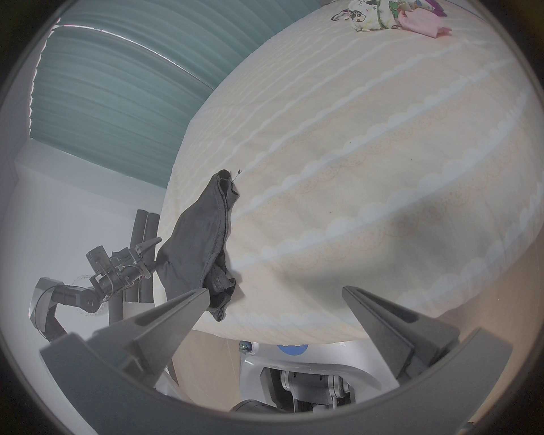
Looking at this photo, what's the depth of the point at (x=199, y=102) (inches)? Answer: 46.5 inches
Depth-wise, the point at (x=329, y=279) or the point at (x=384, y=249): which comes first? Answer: the point at (x=384, y=249)
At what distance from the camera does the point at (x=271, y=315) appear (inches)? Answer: 5.6 inches
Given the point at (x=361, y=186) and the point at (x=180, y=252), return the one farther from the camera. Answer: the point at (x=180, y=252)
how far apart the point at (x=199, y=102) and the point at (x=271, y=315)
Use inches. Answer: 71.8 inches
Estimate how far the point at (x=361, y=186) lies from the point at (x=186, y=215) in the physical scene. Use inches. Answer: 12.8 inches
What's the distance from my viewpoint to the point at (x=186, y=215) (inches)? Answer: 11.8 inches
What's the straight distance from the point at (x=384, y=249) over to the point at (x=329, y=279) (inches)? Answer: 2.0 inches
